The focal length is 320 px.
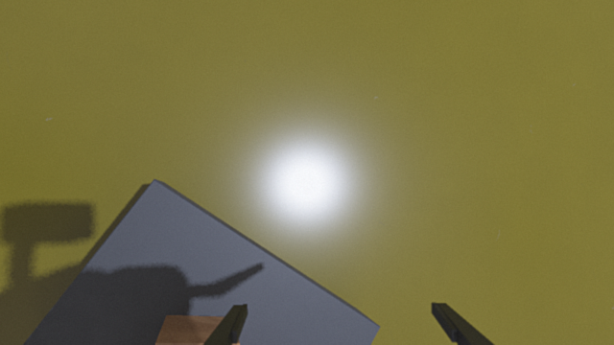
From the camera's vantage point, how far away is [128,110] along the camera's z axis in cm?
28.3

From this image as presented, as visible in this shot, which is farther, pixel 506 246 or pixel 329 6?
pixel 506 246

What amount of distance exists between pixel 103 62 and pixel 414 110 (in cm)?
31.1

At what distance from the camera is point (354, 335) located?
10.79 inches

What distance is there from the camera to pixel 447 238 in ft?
1.20

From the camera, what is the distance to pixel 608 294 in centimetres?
42.9

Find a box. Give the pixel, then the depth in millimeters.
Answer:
(193,281), 242 millimeters

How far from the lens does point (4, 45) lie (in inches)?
10.27

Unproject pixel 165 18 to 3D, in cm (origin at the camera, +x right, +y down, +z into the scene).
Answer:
(-13.0, -14.2, 29.7)

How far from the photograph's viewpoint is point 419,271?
0.35 meters

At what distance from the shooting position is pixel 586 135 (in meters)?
0.44

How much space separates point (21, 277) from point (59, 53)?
18.4 cm

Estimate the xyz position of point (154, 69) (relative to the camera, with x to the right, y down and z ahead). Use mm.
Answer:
(-137, -93, 292)

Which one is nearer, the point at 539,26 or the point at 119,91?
the point at 119,91

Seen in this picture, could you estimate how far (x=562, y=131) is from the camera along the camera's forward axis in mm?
427

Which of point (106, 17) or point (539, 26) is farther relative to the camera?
point (539, 26)

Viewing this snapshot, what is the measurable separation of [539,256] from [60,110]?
20.97 inches

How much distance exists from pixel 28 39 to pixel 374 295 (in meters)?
0.39
